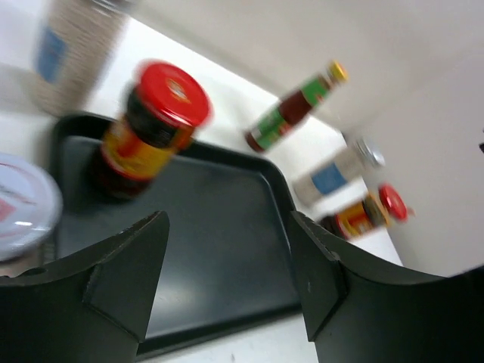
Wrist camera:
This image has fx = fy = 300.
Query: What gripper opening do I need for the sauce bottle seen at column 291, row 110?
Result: About 4.7 cm.
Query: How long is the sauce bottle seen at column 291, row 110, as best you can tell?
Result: close to 19.0 cm
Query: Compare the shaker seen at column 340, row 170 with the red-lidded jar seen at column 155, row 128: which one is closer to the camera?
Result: I'd say the red-lidded jar.
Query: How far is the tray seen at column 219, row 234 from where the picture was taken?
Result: Roughly 37.3 cm.
